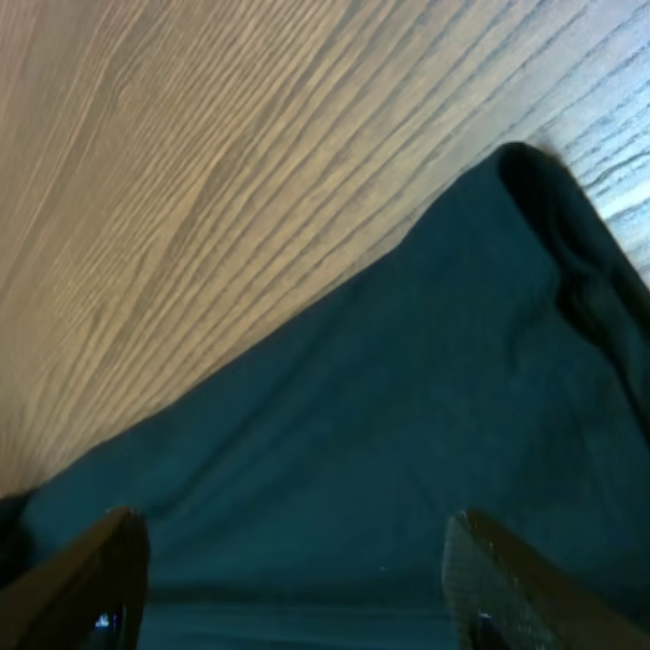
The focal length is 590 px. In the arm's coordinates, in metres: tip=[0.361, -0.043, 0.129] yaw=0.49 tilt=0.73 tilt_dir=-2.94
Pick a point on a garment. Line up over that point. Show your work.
Garment: at (486, 385)
Spot straight below the gripper: (557, 356)
Offset right in the picture: about -0.024 m
Offset up in the picture: about -0.015 m
Picture right, in the arm's axes = (cos(yaw), sin(yaw)) = (cos(0.49), sin(0.49)) = (0.882, 0.471)
Picture up, in the arm's axes = (-sin(yaw), cos(yaw)) = (-0.471, 0.882)
Move = offset right * picture right + offset up * picture up = -0.024 * (0.882, 0.471) + (-0.015) * (-0.471, 0.882) = (-0.014, -0.025) m
New position = tip + move = (0.361, -0.043) + (-0.014, -0.025) = (0.347, -0.068) m
Length of the move = sqrt((-0.014)^2 + (-0.025)^2) = 0.029 m
Lined up before the move (within 0.02 m)? 0.029 >= 0.02, so no
